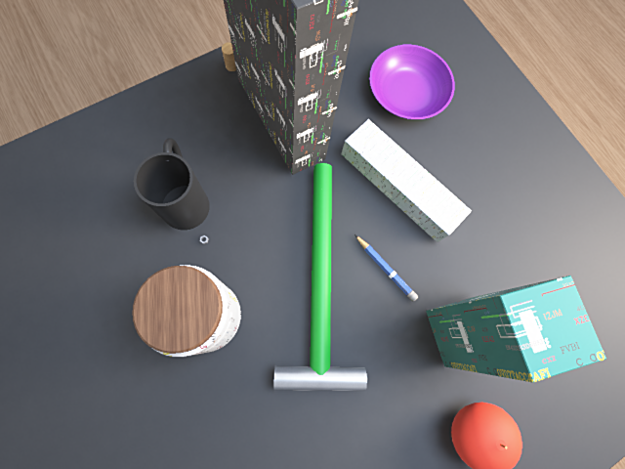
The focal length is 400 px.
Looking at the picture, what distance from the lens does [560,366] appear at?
32.7 cm

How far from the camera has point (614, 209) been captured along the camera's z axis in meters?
0.58

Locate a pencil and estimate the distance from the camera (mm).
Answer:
(388, 270), 523 mm

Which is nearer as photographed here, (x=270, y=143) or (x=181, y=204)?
(x=181, y=204)

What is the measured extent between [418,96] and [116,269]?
495mm

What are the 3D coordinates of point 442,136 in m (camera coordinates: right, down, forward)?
(0.195, -0.147, 0.590)

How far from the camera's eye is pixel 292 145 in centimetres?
47.6

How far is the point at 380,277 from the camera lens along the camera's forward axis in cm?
53.0

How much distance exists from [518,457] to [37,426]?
0.54 m

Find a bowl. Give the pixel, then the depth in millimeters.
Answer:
[412, 81], 607 millimeters

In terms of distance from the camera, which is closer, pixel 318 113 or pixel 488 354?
pixel 488 354

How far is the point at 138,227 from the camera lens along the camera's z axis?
0.53 metres

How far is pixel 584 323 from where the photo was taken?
1.107 ft

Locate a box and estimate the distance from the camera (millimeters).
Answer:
[518, 332], 332 millimeters

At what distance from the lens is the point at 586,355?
33.1cm

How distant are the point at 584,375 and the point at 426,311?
21.9 cm

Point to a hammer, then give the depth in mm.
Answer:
[320, 307], 490 mm

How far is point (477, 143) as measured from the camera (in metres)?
0.59

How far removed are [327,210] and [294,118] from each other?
146mm

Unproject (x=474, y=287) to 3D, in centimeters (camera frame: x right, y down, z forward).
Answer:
(21.8, 7.2, 53.4)

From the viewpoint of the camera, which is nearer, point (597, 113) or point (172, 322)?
point (172, 322)
